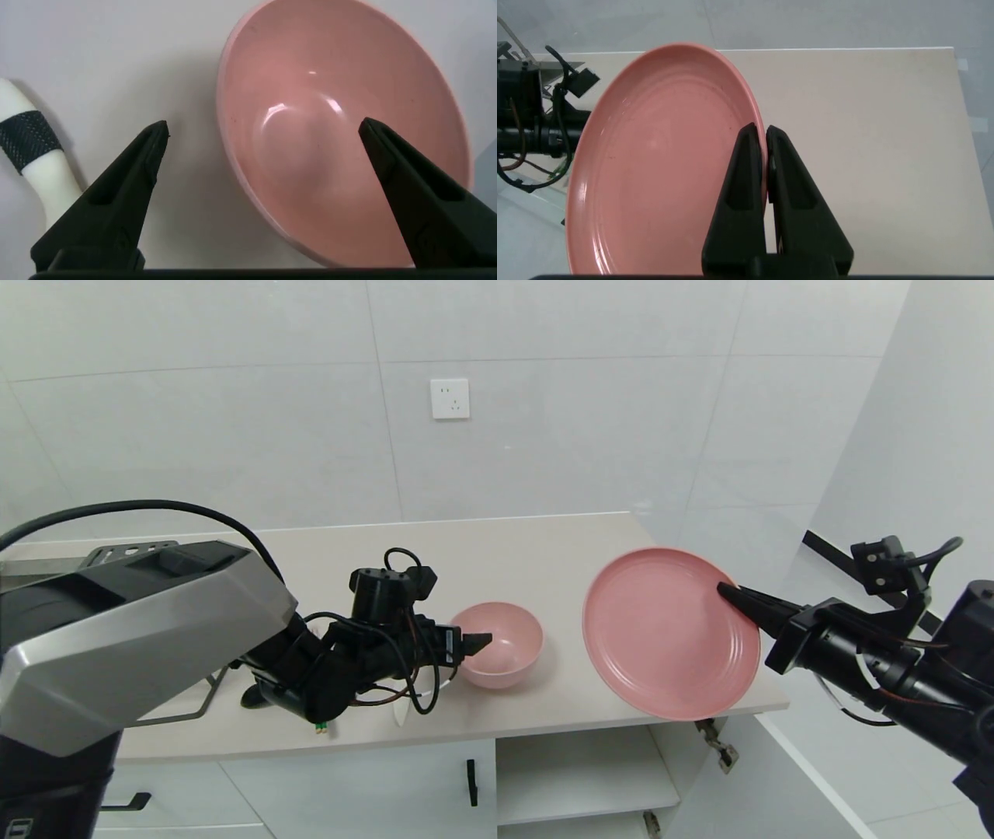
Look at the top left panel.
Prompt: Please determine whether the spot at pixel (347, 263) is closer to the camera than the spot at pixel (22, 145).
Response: yes

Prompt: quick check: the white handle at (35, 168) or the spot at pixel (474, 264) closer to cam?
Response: spot at pixel (474, 264)

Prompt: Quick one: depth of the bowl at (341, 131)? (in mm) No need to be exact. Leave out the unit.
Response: 194

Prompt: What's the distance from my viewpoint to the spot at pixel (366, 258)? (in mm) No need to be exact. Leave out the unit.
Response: 128

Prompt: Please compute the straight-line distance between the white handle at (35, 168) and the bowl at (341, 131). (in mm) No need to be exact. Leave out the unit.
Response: 199

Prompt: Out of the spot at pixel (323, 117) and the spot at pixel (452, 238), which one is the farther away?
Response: spot at pixel (323, 117)

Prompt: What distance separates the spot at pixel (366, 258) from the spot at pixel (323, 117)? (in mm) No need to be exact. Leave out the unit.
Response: 105

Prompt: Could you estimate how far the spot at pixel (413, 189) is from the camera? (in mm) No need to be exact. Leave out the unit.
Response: 89

